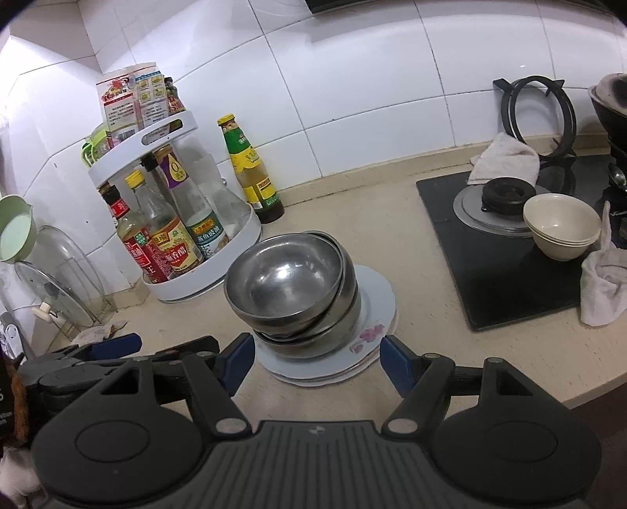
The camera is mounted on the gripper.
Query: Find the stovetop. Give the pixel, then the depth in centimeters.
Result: <506, 274>, 30.7cm
